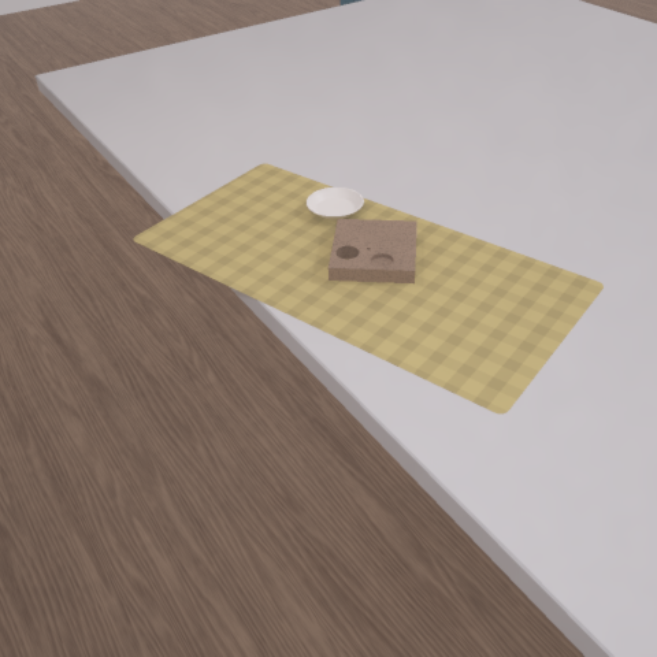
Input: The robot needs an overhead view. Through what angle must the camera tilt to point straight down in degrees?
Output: Approximately 50 deg
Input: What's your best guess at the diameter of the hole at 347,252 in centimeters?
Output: Approximately 2.7 centimeters
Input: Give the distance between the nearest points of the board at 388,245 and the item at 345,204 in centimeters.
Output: Approximately 1.3 centimeters
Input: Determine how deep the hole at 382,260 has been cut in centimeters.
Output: Approximately 0.5 centimeters
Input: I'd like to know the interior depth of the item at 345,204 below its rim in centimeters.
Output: Approximately 1.0 centimeters
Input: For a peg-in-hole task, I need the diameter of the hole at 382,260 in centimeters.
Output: Approximately 2.6 centimeters
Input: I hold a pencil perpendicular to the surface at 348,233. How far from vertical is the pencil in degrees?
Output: Approximately 0 deg
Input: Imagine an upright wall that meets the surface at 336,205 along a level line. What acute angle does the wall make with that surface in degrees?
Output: Approximately 90 deg
